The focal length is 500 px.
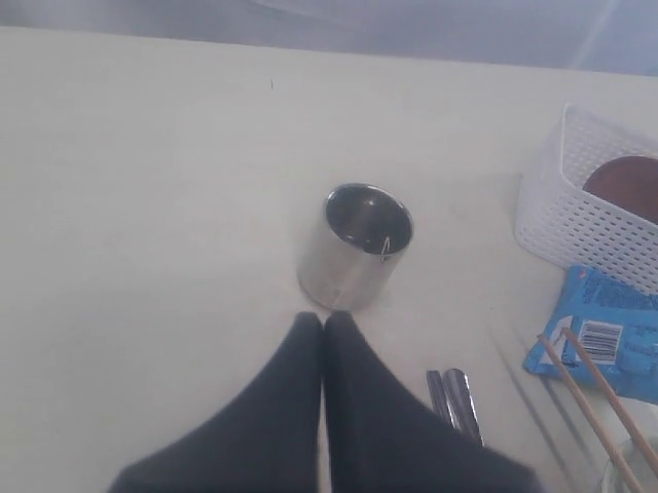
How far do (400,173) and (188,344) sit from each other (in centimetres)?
28.8

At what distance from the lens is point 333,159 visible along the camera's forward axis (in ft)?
1.72

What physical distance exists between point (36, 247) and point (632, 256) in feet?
1.58

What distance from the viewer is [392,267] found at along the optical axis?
0.36m

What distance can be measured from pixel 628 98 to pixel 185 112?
0.71 metres

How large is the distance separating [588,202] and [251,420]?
42.5 centimetres

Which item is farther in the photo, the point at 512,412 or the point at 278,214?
the point at 278,214

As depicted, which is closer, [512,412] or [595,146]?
[512,412]

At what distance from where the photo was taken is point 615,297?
41.8 cm

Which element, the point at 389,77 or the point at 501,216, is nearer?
the point at 501,216

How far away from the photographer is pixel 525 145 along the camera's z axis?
0.64 metres

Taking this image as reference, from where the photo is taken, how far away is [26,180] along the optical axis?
416mm

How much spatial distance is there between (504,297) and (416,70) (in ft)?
1.22

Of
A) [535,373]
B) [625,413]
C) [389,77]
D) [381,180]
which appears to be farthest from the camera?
[389,77]

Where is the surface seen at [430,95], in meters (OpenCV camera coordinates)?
(0.134, -0.168, 0.661)

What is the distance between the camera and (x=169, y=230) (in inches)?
16.32

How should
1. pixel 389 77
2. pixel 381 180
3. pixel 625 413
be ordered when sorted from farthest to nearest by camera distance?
1. pixel 389 77
2. pixel 381 180
3. pixel 625 413

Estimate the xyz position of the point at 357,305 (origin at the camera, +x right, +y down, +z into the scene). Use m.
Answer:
(0.022, 0.062, 0.384)

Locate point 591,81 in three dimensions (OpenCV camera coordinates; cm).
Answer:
(42.9, -23.1, 83.0)

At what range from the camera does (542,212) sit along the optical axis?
460 millimetres

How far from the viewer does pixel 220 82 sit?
0.57 metres

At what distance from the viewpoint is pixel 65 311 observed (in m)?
0.34

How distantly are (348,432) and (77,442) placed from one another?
0.28 meters
